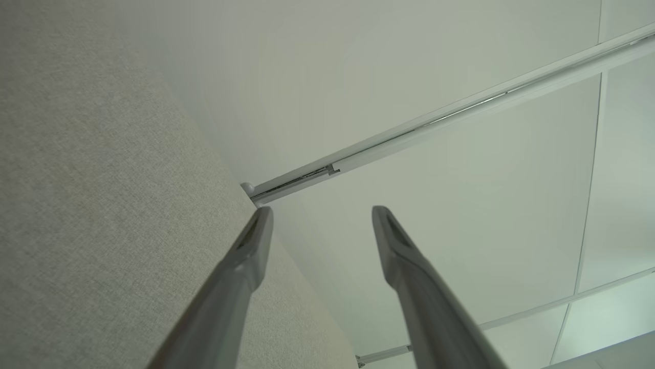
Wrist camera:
Camera distance of the point at column 95, row 238? I need it in centimetres.
Answer:
16.4cm.
If I drew a straight line from the point at column 538, row 85 to the point at column 494, row 182, how long would it be? I need it in centimetres.
Answer:
29.0cm.
I'd like to know which is nearer the camera: the point at column 205, row 321 or the point at column 534, row 301.
Answer:
The point at column 205, row 321.
